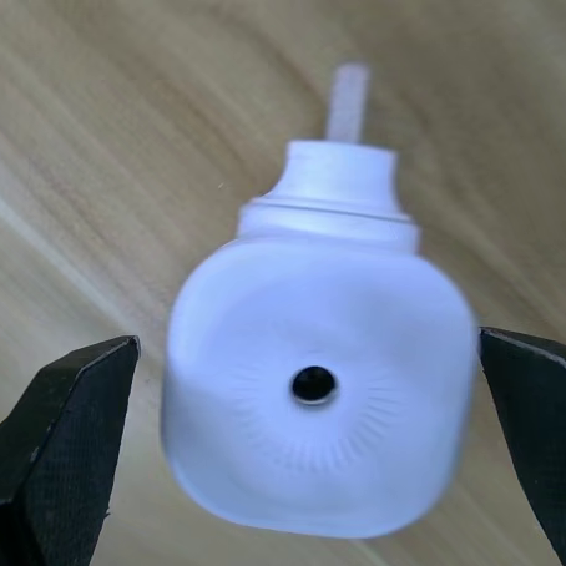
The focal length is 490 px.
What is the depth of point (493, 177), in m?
0.119
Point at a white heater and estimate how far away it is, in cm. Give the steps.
Position in the image: (318, 388)
Edge pixels: (190, 277), (475, 323)
Size in the image = √((475 − 190)² + (323 − 277)²) = 289 px
Physical size ≈ 5.3 cm
Depth = focal length × physical size ÷ size in the image = 490 × 5.3 ÷ 289 = 9.0 cm
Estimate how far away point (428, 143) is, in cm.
11.8
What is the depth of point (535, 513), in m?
0.078
